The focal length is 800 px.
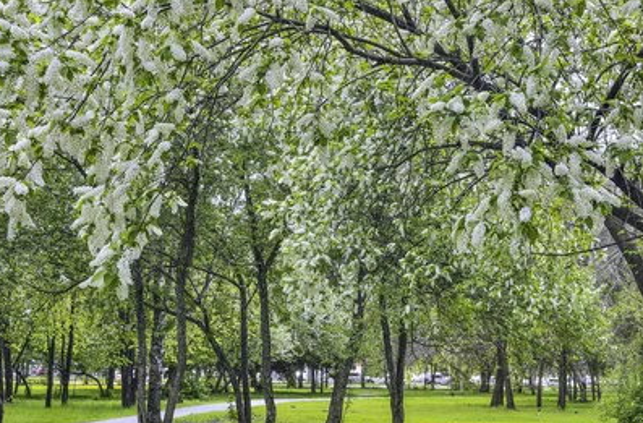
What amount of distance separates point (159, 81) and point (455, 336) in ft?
56.7

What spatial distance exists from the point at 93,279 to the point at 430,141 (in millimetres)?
4979

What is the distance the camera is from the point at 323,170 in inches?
308

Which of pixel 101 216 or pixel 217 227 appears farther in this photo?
pixel 217 227

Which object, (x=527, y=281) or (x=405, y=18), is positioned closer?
(x=405, y=18)

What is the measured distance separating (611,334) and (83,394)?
36.7 meters

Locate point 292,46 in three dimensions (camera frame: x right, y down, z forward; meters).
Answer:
(-0.18, -1.07, 5.22)

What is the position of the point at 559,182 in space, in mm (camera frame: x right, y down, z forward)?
(1129, -140, 3709)

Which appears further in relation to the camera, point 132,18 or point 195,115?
point 195,115

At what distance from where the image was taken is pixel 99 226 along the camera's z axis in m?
4.09

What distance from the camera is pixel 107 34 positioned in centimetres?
400

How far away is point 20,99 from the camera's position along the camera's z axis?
4.16 metres

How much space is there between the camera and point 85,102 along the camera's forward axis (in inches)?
169

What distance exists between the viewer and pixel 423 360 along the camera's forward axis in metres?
43.0

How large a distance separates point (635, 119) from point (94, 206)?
308 centimetres

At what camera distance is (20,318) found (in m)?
20.1

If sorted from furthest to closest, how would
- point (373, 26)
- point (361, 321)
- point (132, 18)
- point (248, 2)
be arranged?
point (361, 321) → point (373, 26) → point (248, 2) → point (132, 18)

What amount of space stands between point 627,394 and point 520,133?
21782 mm

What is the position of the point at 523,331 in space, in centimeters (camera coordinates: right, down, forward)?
(424, 251, 1634)

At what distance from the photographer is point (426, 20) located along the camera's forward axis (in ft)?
21.9

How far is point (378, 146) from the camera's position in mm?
7424

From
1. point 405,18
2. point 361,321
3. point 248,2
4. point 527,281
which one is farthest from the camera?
point 361,321

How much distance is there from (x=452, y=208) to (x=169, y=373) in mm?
41919
